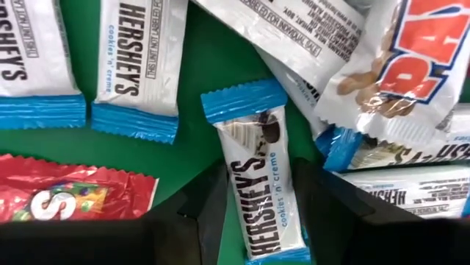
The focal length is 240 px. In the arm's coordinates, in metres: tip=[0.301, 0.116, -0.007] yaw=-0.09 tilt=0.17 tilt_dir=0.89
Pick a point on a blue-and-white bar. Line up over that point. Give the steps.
Blue-and-white bar: pixel (257, 184)
Going straight down, the gripper lands at: (257, 173)
Gap right in the image ~ -0.001 m
Gap up in the image ~ -0.002 m
Image right, in the arm's axes = (cos(yaw), sin(yaw)) = (cos(-0.09), sin(-0.09)) = (0.996, -0.090)
Image up, in the arm's axes = (-sin(yaw), cos(yaw)) = (0.090, 0.996)
Move = gap right * image right + gap up * image up = -0.001 * (0.996, -0.090) + (-0.002) * (0.090, 0.996) = (-0.001, -0.002) m
New position = tip + move = (0.301, 0.116) + (-0.001, -0.002) = (0.300, 0.114) m
Distance to move = sqrt((-0.001)**2 + (-0.002)**2) = 0.002 m
Already lined up (within 0.02 m)? 0.002 < 0.02, so yes
